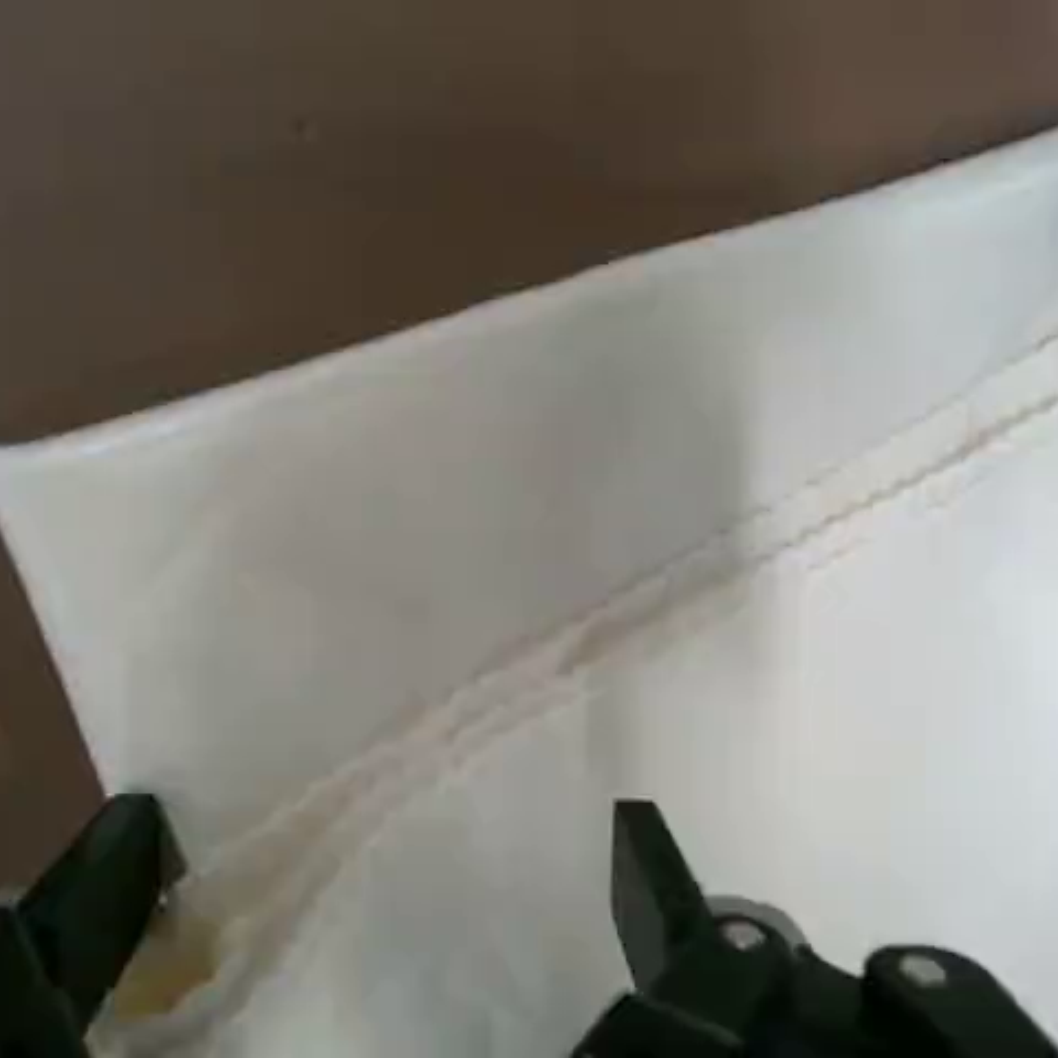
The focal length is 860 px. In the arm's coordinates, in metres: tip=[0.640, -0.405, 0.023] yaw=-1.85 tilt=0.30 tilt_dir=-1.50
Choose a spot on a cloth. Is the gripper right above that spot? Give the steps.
Cloth: at (737, 527)
Going straight down, the gripper lands at: (377, 797)
Offset right in the image ~ 0.082 m
Offset up in the image ~ 0.053 m
Image right, in the arm's axes = (cos(yaw), sin(yaw)) = (cos(-1.85), sin(-1.85)) = (-0.276, -0.961)
Image up, in the arm's axes = (-sin(yaw), cos(yaw)) = (0.961, -0.276)
Move = offset right * image right + offset up * image up = 0.082 * (-0.276, -0.961) + 0.053 * (0.961, -0.276) = (0.028, -0.093) m
New position = tip + move = (0.640, -0.405) + (0.028, -0.093) = (0.668, -0.498) m
Distance to move = sqrt(0.028**2 + (-0.093)**2) = 0.097 m
Lined up (within 0.02 m)? 0.097 >= 0.02, so no
